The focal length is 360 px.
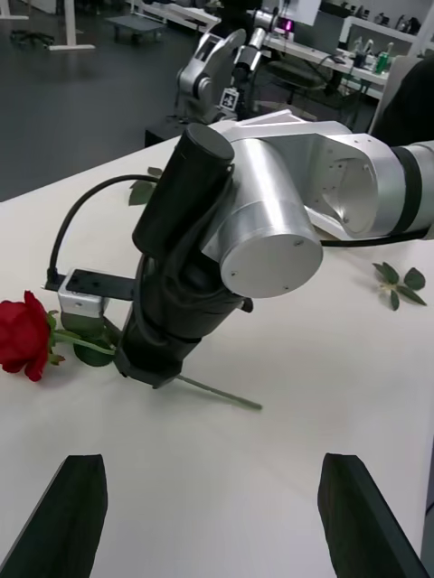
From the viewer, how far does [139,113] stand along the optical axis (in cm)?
315.2

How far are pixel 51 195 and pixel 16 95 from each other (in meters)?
3.007

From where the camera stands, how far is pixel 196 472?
13.87 inches

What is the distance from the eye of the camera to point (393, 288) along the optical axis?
0.645 metres

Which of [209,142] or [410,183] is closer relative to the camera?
[209,142]

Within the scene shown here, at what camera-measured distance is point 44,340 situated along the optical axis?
369 mm

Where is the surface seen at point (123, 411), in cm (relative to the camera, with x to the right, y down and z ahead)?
(-9.9, 13.2, 38.2)

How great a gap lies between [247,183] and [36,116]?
121.65 inches

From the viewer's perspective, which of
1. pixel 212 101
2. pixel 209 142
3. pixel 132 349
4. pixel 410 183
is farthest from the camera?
pixel 212 101

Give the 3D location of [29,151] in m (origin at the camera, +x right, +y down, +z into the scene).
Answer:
(-1.231, -0.918, 2.332)

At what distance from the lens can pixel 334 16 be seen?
2.504 meters

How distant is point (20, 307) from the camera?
1.200 ft

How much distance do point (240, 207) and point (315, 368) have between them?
12.66 inches

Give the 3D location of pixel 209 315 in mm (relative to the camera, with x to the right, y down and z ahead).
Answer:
(-5, 22, 291)

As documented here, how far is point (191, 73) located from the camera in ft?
6.604

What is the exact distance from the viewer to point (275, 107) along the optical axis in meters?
3.571

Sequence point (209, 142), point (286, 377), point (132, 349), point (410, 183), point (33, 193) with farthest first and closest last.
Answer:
point (33, 193) > point (286, 377) > point (132, 349) > point (410, 183) > point (209, 142)

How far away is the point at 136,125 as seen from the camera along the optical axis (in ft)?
9.683

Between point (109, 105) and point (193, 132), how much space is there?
11.287 ft

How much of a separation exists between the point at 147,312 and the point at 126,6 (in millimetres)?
6770

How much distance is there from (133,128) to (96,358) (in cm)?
290.1

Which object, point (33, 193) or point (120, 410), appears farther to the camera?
point (33, 193)
